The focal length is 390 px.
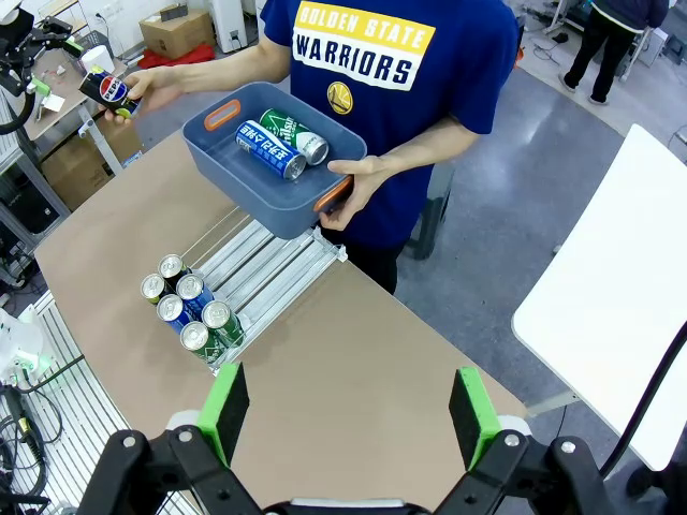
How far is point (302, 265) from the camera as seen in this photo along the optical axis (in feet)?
2.762

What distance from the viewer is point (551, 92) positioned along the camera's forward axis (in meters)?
2.546

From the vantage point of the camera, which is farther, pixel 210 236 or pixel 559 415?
pixel 559 415

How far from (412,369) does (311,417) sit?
219 millimetres

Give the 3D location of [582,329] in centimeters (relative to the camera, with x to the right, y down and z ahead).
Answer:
(56.4, 14.1, 77.8)

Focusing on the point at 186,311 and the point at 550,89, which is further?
the point at 550,89

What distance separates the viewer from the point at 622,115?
2.511 metres

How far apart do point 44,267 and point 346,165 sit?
34.91 inches

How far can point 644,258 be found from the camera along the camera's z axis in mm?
869

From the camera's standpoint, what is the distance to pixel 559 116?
7.905ft

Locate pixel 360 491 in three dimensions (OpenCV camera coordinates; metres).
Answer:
(0.034, 0.410, 0.633)

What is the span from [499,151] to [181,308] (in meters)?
2.164

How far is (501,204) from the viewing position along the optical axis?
2.017 meters

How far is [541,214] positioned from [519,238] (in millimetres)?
255

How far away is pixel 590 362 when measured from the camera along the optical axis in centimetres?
74.1

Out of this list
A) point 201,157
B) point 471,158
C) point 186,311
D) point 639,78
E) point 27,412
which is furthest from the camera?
point 639,78

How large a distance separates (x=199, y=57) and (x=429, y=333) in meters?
2.851

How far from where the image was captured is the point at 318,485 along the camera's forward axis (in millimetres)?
639

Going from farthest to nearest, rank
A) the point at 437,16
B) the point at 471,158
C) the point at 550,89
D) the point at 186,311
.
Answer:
1. the point at 550,89
2. the point at 471,158
3. the point at 186,311
4. the point at 437,16

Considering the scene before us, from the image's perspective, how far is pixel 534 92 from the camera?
2522mm

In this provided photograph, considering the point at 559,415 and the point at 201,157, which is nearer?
the point at 201,157

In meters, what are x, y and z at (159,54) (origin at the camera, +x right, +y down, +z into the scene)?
(-1.555, -1.841, 2.681)

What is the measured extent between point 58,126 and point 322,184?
2215mm
